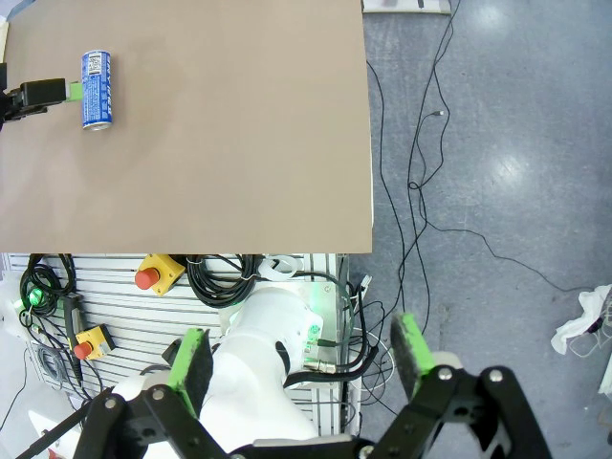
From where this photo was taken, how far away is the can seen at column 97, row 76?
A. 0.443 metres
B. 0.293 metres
A
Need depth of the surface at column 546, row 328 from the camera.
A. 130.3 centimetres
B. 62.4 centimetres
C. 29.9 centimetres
A
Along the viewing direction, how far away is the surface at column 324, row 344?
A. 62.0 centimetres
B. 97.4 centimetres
A
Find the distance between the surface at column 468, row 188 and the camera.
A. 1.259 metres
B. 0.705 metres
A
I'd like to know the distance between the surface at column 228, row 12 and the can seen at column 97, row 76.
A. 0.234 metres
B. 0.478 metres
A
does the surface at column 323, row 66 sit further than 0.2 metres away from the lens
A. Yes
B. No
A
